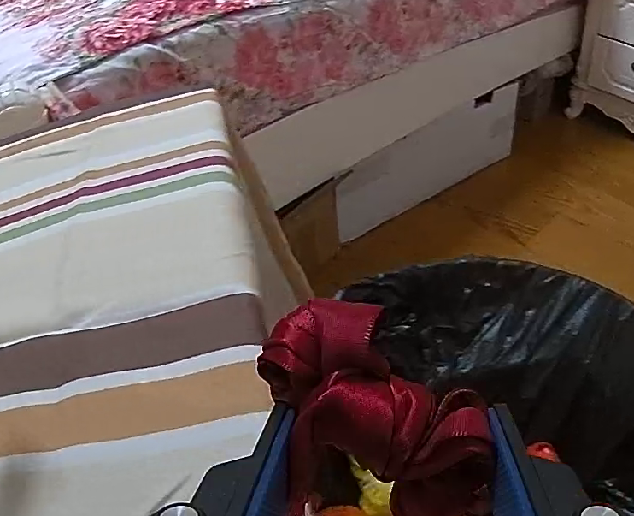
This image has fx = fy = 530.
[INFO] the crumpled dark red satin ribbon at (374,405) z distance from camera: 11cm
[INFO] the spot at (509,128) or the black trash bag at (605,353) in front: the black trash bag at (605,353)
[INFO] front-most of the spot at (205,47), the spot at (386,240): the spot at (205,47)
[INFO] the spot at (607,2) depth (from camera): 131cm
